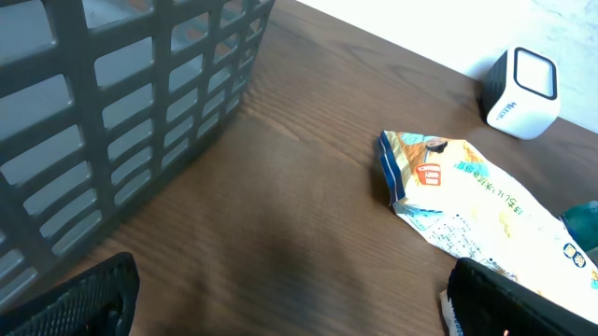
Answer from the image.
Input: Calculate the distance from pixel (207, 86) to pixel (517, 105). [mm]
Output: 439 mm
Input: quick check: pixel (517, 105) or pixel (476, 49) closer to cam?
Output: pixel (517, 105)
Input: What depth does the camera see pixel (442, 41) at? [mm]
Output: 527 mm
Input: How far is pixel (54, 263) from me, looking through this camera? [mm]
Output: 152 mm
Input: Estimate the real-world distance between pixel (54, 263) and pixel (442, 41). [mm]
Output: 594 mm
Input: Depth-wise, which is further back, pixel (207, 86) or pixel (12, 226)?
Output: pixel (207, 86)
